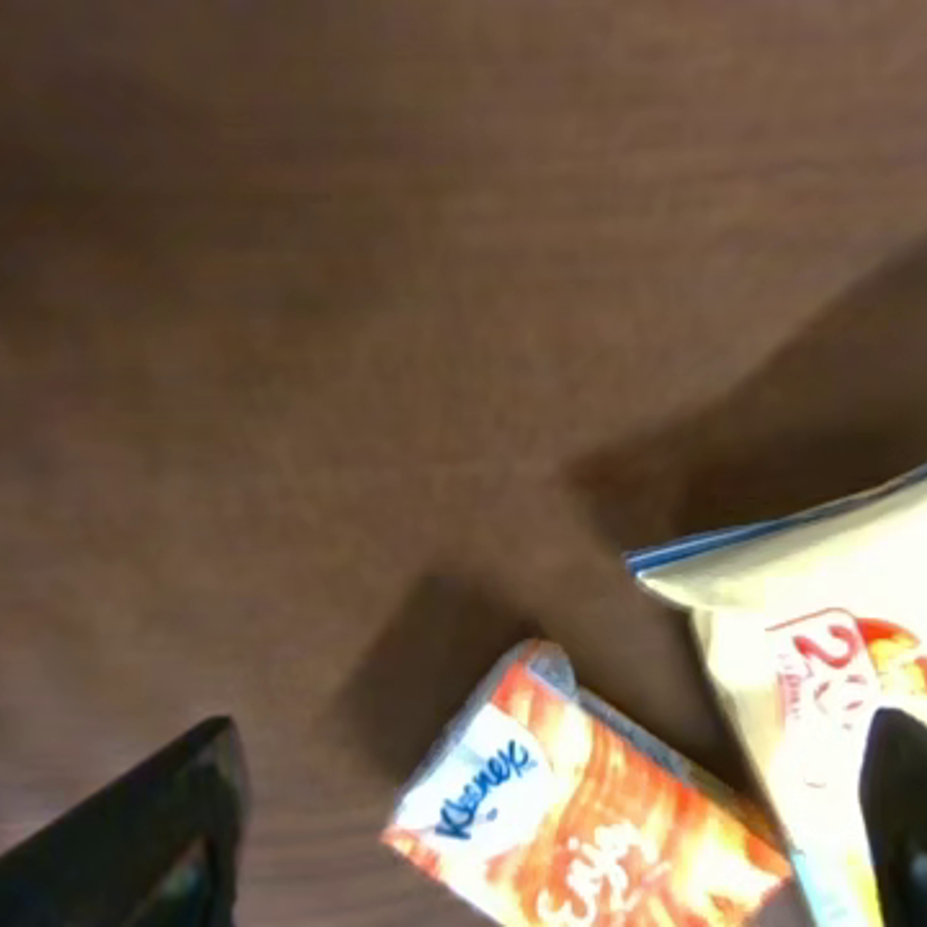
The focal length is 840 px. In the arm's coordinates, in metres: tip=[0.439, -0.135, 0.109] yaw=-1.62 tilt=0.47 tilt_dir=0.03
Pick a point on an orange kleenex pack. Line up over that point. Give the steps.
Orange kleenex pack: at (562, 820)
Going straight down, the gripper lands at: (576, 612)
Error right in the picture ~ -0.002 m
Error up in the picture ~ -0.039 m
Picture right, in the arm's axes = (cos(yaw), sin(yaw)) = (cos(-1.62), sin(-1.62)) = (-0.049, -0.999)
Picture up, in the arm's axes = (-sin(yaw), cos(yaw)) = (0.999, -0.049)
Move = error right * picture right + error up * picture up = -0.002 * (-0.049, -0.999) + (-0.039) * (0.999, -0.049) = (-0.039, 0.004) m
Target = tip + move = (0.439, -0.135) + (-0.039, 0.004) = (0.400, -0.131) m
Distance to move = sqrt((-0.039)**2 + 0.004**2) = 0.039 m
Lined up to begin with (within 0.02 m)? 0.039 >= 0.02, so no
